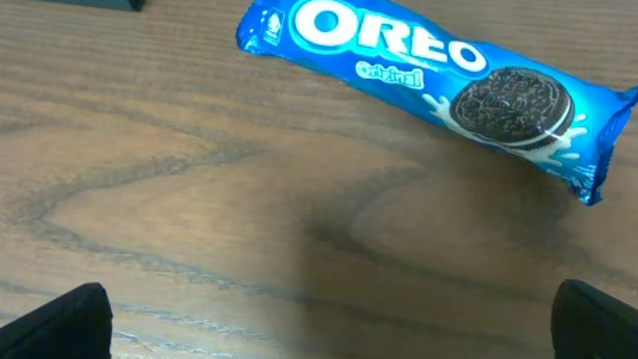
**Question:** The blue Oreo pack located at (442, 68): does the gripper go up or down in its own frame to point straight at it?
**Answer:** Up.

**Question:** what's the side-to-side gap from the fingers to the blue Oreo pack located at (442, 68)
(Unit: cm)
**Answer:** Right by 4.9 cm.

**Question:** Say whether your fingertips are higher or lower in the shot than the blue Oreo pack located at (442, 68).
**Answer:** Lower.

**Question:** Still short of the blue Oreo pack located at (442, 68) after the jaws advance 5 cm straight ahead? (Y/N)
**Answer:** Y.

